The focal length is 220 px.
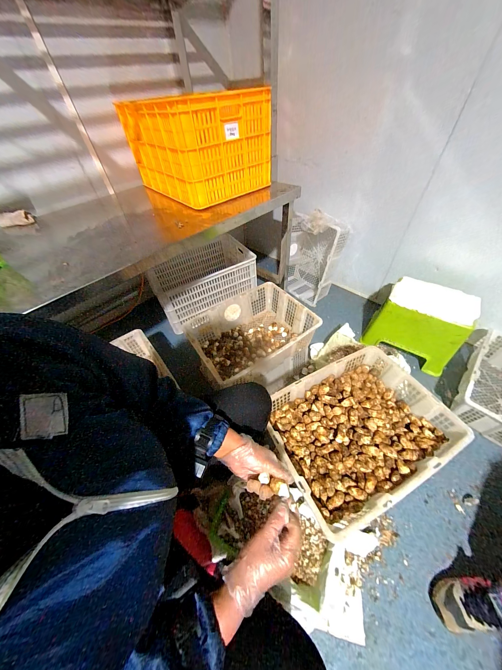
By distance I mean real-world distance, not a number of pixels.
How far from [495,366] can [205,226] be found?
4.760ft

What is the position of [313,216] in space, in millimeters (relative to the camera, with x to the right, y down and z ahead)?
(318, -602, 1120)

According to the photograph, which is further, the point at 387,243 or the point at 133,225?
the point at 387,243

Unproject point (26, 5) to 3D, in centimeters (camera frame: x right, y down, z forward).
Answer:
(-65.6, -96.2, 64.1)

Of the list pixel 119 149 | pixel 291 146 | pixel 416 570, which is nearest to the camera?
pixel 416 570

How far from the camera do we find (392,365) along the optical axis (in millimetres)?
734

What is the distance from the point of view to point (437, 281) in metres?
1.108

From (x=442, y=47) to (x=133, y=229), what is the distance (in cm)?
136.0

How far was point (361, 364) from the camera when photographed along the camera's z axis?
0.784 metres

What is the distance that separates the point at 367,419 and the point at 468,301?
75.2 centimetres

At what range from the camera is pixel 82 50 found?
0.778 metres

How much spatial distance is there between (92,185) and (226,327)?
85.4cm

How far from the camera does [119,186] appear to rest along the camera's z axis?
3.512ft

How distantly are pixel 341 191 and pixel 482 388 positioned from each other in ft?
3.888

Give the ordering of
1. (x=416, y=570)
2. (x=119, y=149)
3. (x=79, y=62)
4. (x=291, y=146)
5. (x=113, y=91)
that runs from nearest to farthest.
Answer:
(x=416, y=570)
(x=79, y=62)
(x=113, y=91)
(x=119, y=149)
(x=291, y=146)

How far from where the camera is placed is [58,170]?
892 millimetres

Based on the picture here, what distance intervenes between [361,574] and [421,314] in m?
0.929

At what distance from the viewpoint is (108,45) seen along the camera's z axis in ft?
2.737

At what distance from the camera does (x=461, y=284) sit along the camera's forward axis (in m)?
1.047

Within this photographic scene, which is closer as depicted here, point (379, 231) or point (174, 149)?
point (174, 149)

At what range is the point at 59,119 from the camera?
32.20 inches

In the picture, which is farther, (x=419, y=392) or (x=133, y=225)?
(x=133, y=225)

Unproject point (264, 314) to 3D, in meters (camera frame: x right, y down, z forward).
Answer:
(0.066, -0.104, 1.119)
